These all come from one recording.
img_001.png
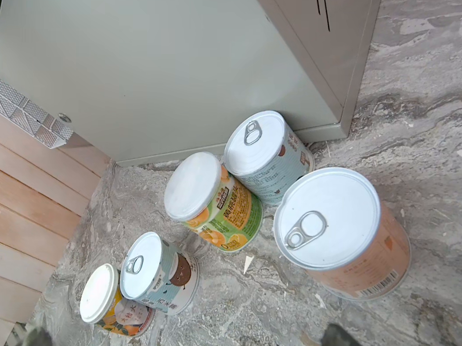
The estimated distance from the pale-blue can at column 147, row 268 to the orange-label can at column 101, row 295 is 2.6 inches.
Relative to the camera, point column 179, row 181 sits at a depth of 12.5 inches.
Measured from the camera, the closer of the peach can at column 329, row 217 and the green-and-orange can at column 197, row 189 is the peach can.
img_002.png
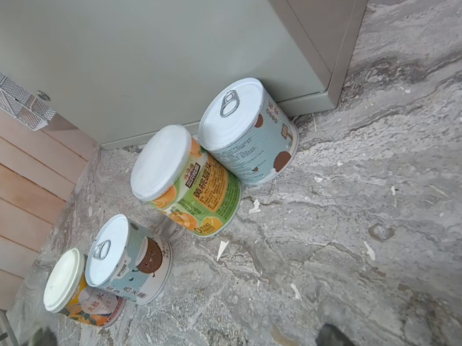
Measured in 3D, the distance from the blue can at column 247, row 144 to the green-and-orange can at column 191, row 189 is 2.4 inches.
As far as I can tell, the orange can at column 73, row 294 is 11.3 inches from the camera.
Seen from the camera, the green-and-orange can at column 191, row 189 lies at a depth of 10.1 inches.
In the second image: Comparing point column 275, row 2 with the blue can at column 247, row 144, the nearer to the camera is point column 275, row 2.
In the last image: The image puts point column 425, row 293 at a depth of 7.0 inches.
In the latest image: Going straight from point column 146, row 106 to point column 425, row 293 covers 14.1 inches.
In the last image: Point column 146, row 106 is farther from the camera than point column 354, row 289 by 8.3 inches.
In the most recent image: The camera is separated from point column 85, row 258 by 12.3 inches.
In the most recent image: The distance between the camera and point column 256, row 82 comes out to 10.7 inches.
